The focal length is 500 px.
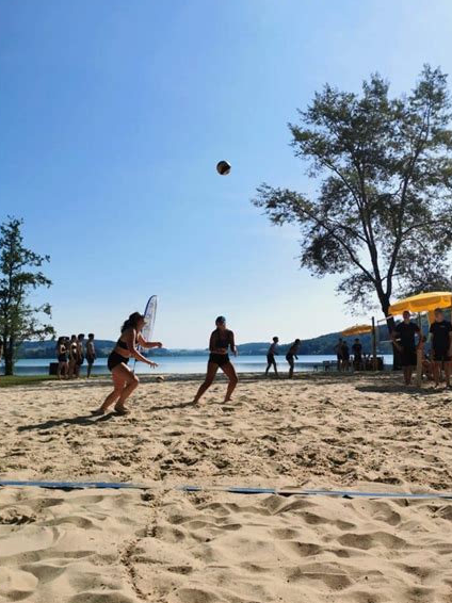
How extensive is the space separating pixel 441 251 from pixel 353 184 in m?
5.09

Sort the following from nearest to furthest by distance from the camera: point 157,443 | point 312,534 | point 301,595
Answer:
1. point 301,595
2. point 312,534
3. point 157,443

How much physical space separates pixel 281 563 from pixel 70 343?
1571 cm

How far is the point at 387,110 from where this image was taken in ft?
71.3

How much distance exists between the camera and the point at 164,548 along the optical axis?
8.71 feet

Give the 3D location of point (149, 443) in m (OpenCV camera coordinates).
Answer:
(-0.77, 1.43, 5.06)

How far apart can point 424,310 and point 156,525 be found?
43.3 ft

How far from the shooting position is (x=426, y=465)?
13.5 ft

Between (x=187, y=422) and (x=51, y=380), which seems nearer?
(x=187, y=422)

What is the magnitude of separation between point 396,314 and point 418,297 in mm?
1037

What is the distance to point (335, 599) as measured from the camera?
212 cm

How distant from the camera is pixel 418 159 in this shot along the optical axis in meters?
22.0

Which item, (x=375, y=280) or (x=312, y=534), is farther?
(x=375, y=280)

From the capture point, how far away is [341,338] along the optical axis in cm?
2382

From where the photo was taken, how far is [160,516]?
314 cm

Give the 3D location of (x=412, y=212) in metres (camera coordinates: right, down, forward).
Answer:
(8.32, -3.98, 21.93)

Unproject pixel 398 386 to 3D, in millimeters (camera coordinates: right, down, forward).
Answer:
(3944, 1937, 11321)

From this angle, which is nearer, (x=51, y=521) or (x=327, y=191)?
(x=51, y=521)

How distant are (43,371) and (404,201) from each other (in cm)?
3670

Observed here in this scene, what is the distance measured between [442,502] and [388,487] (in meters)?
0.43

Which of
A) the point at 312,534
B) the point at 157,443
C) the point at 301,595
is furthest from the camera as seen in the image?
the point at 157,443

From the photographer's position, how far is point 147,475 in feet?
13.2

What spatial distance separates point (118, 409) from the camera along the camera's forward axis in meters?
7.06
